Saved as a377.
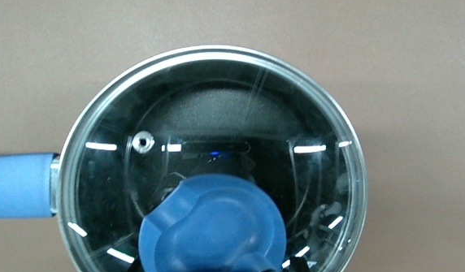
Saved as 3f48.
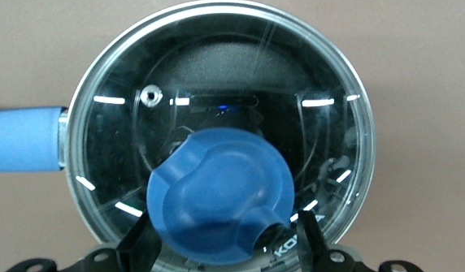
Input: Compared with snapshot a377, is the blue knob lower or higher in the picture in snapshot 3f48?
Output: Higher.
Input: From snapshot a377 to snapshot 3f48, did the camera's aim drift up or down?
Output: Down.
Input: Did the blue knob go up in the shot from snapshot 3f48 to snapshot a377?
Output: No.
